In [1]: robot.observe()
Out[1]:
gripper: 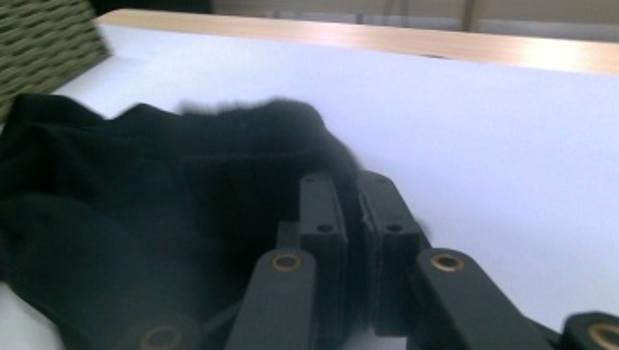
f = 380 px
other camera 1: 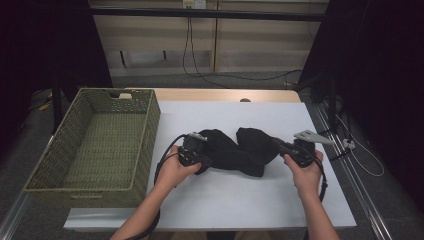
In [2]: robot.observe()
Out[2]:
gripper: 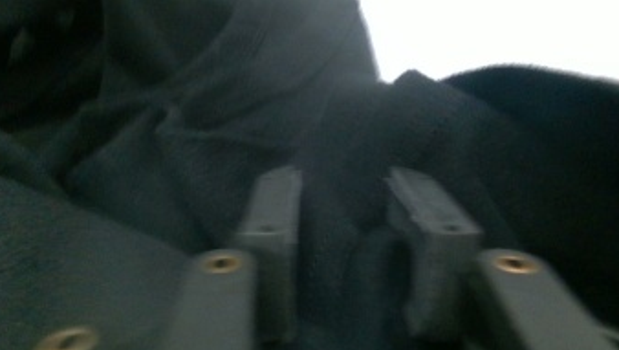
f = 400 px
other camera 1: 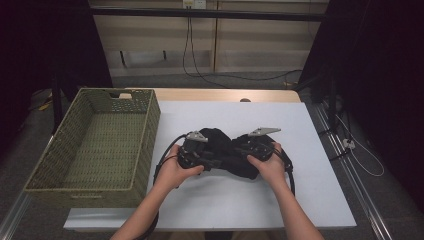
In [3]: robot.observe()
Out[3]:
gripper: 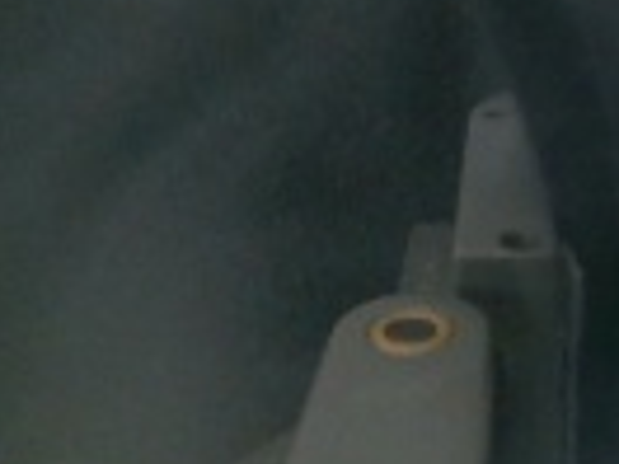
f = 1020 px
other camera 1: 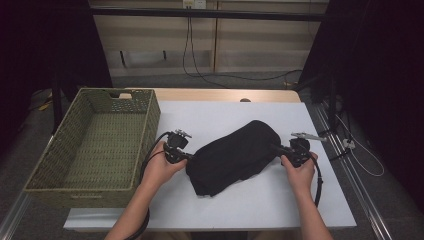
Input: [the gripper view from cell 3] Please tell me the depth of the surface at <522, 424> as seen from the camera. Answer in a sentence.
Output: From where the picture was taken, the surface at <522, 424> is about 7.8 cm away.
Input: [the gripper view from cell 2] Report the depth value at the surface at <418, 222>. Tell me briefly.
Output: The depth of the surface at <418, 222> is 7.6 cm.
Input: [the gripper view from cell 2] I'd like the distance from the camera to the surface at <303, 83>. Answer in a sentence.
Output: The estimated depth of the surface at <303, 83> from the camera is 13.7 cm.
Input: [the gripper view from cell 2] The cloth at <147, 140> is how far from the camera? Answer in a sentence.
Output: The photo places the cloth at <147, 140> at a depth of 13.7 cm.
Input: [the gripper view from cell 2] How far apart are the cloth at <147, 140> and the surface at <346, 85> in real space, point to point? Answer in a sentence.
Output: The real-world distance between the cloth at <147, 140> and the surface at <346, 85> is approximately 7.1 cm.
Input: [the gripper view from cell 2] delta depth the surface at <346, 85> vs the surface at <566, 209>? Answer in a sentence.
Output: The difference in camera distance, the surface at <346, 85> minus the surface at <566, 209>, is 3.6 cm.
